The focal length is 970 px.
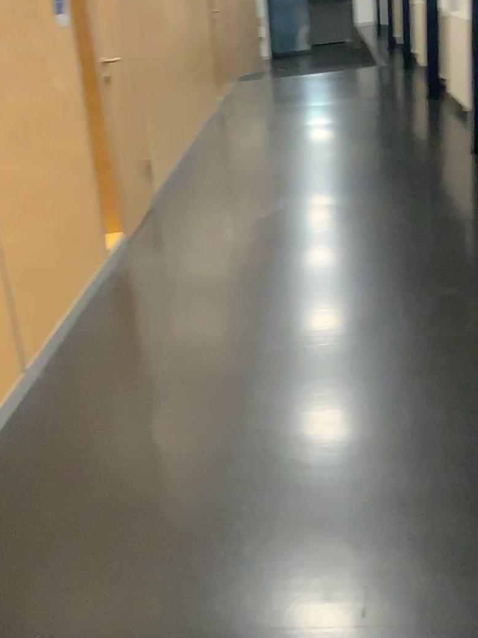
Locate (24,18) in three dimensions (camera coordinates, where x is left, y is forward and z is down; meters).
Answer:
(0.92, 4.20, -1.28)

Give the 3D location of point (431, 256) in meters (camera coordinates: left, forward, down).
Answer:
(-0.95, 4.85, -0.30)

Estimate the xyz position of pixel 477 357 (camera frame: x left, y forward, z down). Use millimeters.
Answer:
(-881, 3611, 145)

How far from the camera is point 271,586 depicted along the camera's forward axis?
238 centimetres

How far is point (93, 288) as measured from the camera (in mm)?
4959

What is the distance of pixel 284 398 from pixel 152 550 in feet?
3.27

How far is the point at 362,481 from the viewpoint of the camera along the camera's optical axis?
283 centimetres

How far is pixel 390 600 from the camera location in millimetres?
2285

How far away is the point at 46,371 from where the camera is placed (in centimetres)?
397

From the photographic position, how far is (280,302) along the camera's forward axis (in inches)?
175

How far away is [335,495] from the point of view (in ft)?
9.11

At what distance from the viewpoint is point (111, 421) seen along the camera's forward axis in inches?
135

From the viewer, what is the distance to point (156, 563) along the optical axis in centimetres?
253
